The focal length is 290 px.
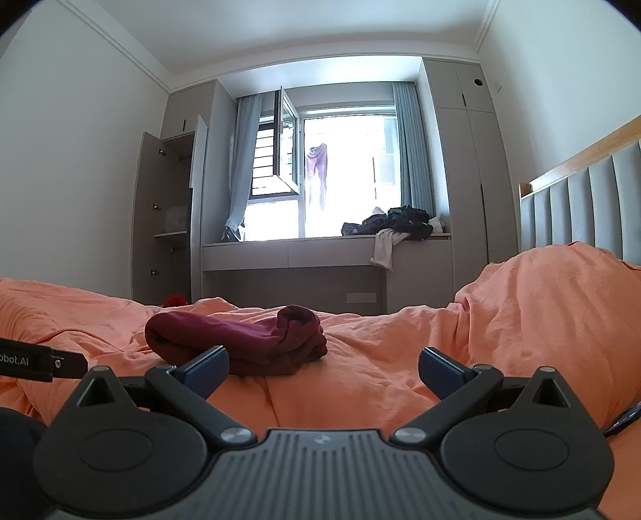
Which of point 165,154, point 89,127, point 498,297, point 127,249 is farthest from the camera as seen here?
point 165,154

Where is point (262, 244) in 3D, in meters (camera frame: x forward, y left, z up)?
(2.126, 0.445, 0.240)

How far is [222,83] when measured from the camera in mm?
2262

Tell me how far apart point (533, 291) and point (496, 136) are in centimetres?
203.1

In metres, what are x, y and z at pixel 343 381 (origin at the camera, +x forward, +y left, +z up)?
(0.338, -0.023, -0.124)

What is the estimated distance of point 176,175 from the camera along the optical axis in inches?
97.88

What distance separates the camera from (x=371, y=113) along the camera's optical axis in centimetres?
263.6

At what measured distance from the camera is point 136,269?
80.67 inches

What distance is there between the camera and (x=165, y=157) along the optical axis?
7.598ft

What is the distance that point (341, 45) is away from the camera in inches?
78.82

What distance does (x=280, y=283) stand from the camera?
8.556 ft

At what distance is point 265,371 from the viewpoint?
332 millimetres

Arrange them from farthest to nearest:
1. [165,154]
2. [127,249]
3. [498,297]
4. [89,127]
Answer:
[165,154], [127,249], [89,127], [498,297]

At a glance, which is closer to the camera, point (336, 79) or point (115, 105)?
point (115, 105)

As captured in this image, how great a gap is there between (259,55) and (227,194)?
1.370 meters

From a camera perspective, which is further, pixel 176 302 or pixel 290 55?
pixel 290 55

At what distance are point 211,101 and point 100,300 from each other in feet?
6.873

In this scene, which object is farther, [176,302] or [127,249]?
[127,249]

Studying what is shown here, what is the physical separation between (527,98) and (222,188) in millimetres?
2575

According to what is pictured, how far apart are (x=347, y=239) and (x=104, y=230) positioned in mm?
1789

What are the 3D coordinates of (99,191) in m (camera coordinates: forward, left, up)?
(1.611, 1.612, 0.619)

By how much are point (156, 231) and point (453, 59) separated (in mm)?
3031

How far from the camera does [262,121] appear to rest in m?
2.728
